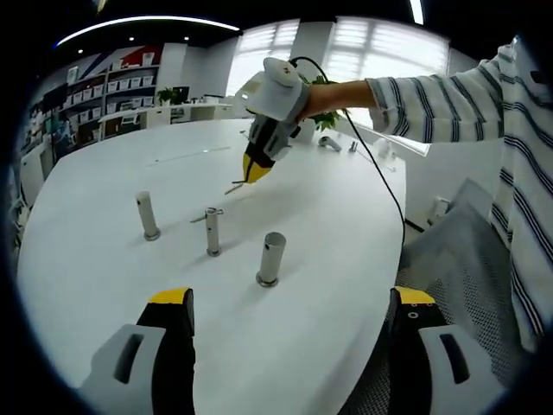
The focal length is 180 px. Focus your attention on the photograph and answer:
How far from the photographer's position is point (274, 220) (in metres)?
0.296

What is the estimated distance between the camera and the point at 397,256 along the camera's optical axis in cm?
28.3

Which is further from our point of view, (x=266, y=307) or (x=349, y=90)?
(x=349, y=90)

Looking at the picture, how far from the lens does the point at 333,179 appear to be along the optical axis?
1.704 ft

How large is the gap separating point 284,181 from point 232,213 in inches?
7.21

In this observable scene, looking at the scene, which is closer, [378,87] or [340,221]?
[378,87]

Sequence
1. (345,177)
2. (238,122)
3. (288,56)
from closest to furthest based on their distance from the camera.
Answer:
(345,177), (238,122), (288,56)

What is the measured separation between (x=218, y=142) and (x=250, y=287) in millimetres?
582

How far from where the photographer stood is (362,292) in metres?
0.207

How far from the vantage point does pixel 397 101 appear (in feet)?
0.624

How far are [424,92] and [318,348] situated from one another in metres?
0.354

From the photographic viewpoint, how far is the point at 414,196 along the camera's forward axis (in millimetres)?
2009

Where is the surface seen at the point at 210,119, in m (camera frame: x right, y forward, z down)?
(-1.392, 2.749, -1.627)

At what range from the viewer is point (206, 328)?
0.133 m

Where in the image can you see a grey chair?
[466, 251]

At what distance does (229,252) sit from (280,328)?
0.112m

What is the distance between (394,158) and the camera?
4.514 ft

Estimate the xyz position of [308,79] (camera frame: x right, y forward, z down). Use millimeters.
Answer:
(295, 2264, -2006)
